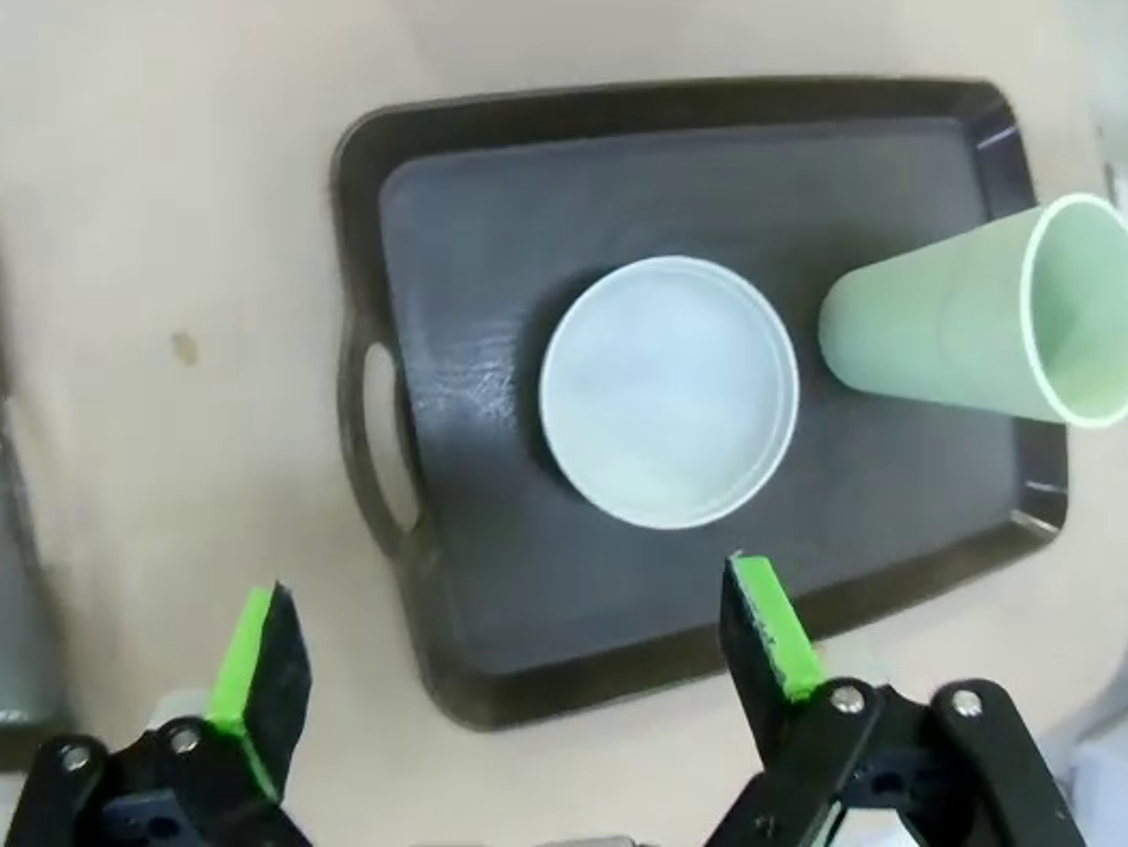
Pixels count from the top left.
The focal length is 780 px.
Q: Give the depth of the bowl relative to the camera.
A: ~33.5 cm.
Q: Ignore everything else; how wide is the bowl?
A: ~11.4 cm.
